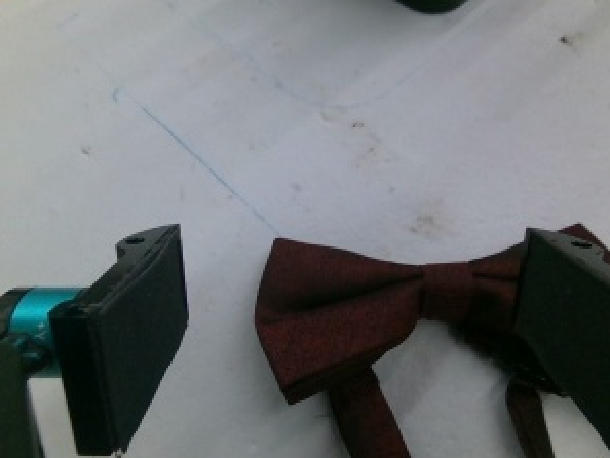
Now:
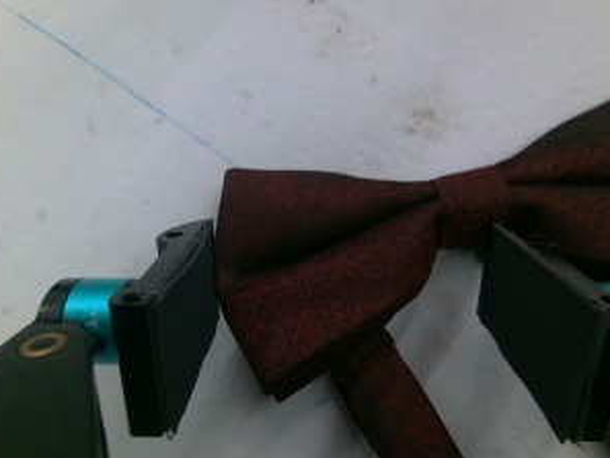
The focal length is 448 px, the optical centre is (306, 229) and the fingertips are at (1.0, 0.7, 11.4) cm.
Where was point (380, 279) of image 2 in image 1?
[374, 326]
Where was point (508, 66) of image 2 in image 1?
[494, 193]
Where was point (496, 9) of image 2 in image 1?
[490, 149]
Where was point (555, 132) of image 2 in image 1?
[519, 245]
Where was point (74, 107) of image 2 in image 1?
[171, 179]
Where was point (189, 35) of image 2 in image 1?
[262, 139]
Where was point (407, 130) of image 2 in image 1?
[411, 230]
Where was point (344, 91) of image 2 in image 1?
[368, 194]
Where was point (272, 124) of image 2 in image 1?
[312, 211]
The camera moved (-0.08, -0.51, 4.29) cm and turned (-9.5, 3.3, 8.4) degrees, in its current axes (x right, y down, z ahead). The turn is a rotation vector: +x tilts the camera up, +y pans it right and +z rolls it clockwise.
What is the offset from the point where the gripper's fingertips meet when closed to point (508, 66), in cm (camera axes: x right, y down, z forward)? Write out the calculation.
Match in image 1: (494, 193)
Lens distortion: small
With the camera's turn undone = (494, 193) rotated by (9.5, -3.3, -8.4) degrees = (457, 93)
Parallax in x = 457 - 508 = -51 px
Pixels from centre = 457 - 306 = 151 px
Depth = (focal length * move right - pixels from centre * move ahead) / parallax = (448 * (-0.08) - 151 * 4.29) / (-51) = (-35.84 - 647.79) / (-51) = -683.63 / (-51) = 13.4 cm
Right of the camera = (x - centre x) * depth / focal length = (508 - 306) * 13.4 / 448 = 6.0 cm
Down from the camera = (y - centre y) * depth / focal length = (66 - 229) * 13.4 / 448 = -4.9 cm
From the fingertips = (right, down, depth) - fingertips = (6.0, -4.9, 13.4) - (1.0, 0.7, 11.4) = (5.0, -5.6, 2.0) cm
Between the fingers? no
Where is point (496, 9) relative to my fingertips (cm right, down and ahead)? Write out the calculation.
Match in image 1: (490, 149)
Lens distortion: small
With the camera's turn undone = (490, 149) rotated by (9.5, -3.3, -8.4) degrees = (449, 47)
Parallax in x = 449 - 496 = -47 px
Pixels from centre = 449 - 306 = 143 px
Depth = (focal length * move right - pixels from centre * move ahead) / parallax = (448 * (-0.08) - 143 * 4.29) / (-47) = (-35.84 - 613.47) / (-47) = -649.31 / (-47) = 13.8 cm
Right of the camera = (x - centre x) * depth / focal length = (496 - 306) * 13.8 / 448 = 5.9 cm
Down from the camera = (y - centre y) * depth / focal length = (9 - 229) * 13.8 / 448 = -6.8 cm
From the fingertips = (right, down, depth) - fingertips = (5.9, -6.8, 13.8) - (1.0, 0.7, 11.4) = (4.9, -7.5, 2.4) cm
Between the fingers? no
